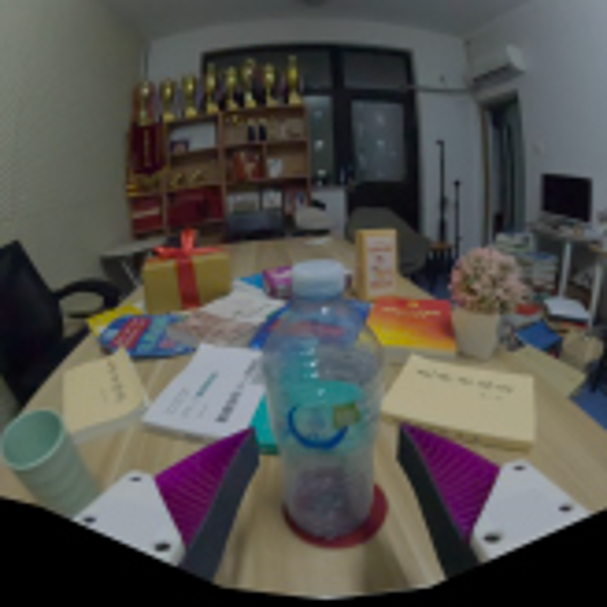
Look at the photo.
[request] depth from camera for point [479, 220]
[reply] 139.3 in
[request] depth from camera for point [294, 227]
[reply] 116.5 in
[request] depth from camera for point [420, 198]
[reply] 134.2 in
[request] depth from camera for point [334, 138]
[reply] 123.0 in
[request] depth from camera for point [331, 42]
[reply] 104.3 in
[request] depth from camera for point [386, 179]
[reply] 131.1 in
